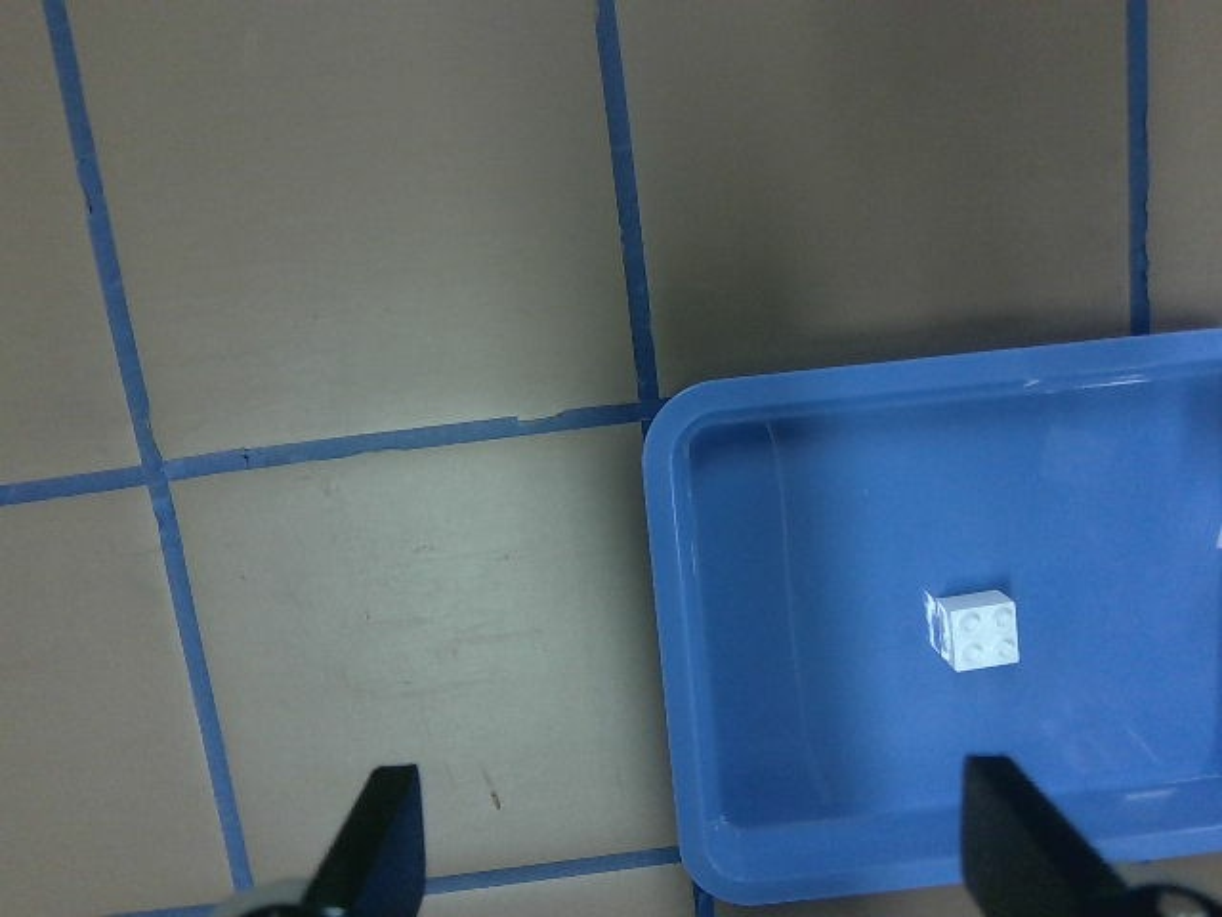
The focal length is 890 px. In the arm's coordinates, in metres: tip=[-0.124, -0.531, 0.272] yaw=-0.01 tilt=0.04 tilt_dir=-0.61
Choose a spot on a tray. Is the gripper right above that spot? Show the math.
Tray: at (1051, 476)
Where the gripper would land: (625, 501)
Error right in the image ~ 0.211 m
Error up in the image ~ 0.007 m
Image right, in the arm's axes = (cos(yaw), sin(yaw)) = (cos(-0.01), sin(-0.01)) = (1.000, -0.010)
Image up, in the arm's axes = (-sin(yaw), cos(yaw)) = (0.010, 1.000)
Move = error right * image right + error up * image up = 0.211 * (1.000, -0.010) + 0.007 * (0.010, 1.000) = (0.211, 0.005) m
New position = tip + move = (-0.124, -0.531) + (0.211, 0.005) = (0.087, -0.526) m
Distance to move = sqrt(0.211**2 + 0.005**2) = 0.211 m
Lined up (within 0.02 m)? 0.211 >= 0.02, so no
